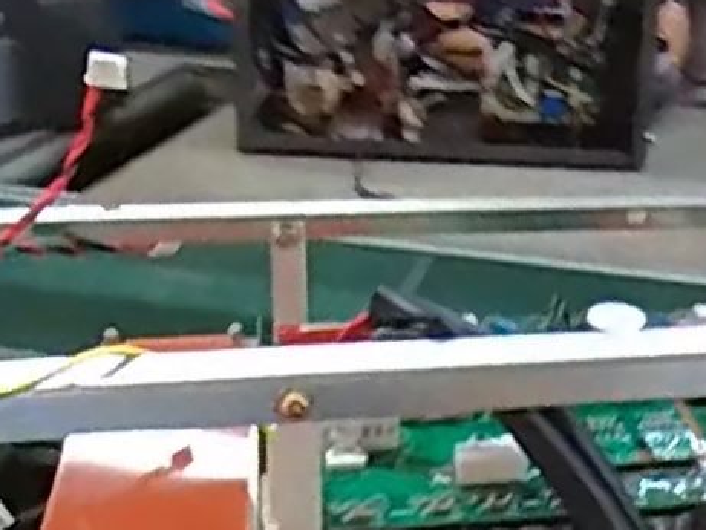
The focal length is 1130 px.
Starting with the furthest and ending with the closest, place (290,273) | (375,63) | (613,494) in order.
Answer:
(375,63) → (290,273) → (613,494)

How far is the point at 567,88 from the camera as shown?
1490 millimetres

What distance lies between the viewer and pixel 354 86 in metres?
1.582

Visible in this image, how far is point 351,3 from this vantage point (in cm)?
154.1

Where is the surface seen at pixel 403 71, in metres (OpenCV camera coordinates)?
(0.073, -0.266, 1.575)

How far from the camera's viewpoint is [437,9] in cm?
151.4

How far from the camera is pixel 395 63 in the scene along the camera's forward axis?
1514 millimetres

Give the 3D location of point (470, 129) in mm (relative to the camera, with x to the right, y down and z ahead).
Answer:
(168, -192, 1600)

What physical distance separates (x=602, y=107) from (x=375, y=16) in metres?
0.328

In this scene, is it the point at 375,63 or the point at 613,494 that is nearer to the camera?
the point at 613,494

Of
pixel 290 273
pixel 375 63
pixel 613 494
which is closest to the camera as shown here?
pixel 613 494

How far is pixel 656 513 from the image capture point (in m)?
0.336

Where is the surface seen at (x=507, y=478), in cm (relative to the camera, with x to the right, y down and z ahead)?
(4.8, 6.6, 34.4)

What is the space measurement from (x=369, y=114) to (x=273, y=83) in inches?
5.29

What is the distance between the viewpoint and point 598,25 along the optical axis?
1439 mm

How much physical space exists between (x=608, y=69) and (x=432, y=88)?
9.95 inches

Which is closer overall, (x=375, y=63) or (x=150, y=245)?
(x=150, y=245)

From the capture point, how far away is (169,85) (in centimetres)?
188.4

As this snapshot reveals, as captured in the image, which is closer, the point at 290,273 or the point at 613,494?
the point at 613,494

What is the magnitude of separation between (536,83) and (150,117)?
0.626m

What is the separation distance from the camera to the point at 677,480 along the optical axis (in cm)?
34.1

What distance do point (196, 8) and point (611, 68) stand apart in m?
0.825

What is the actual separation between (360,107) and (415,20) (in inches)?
5.88
